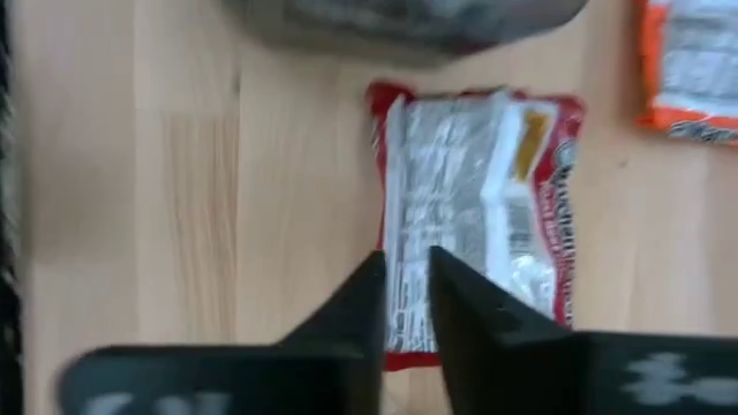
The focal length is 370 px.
- Must the end effector translate rightward to align with the red-and-white Maruchan packet @ column 479, row 219? Write 1 for yes and 0 for no.
- 1
- how far till the fingertips are even with the red-and-white Maruchan packet @ column 479, row 219
Tell me briefly.
- 5.9cm more.
